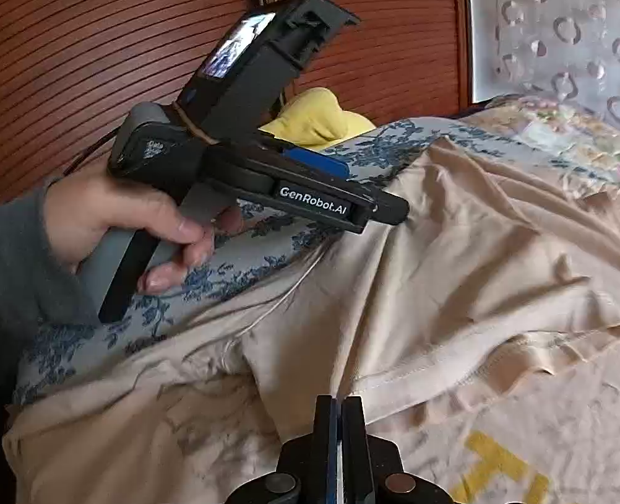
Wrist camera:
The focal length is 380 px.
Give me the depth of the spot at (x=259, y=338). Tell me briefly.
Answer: The spot at (x=259, y=338) sits 18.6 cm from the camera.
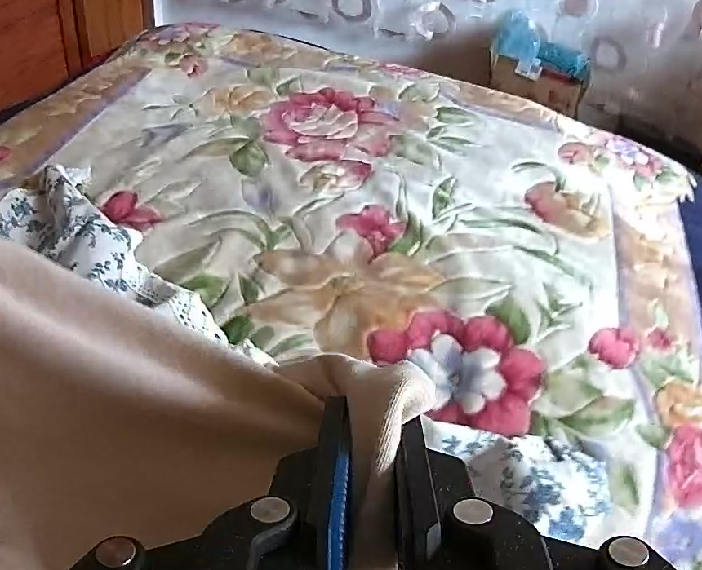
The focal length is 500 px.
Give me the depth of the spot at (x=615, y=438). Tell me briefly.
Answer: The spot at (x=615, y=438) sits 52.7 cm from the camera.
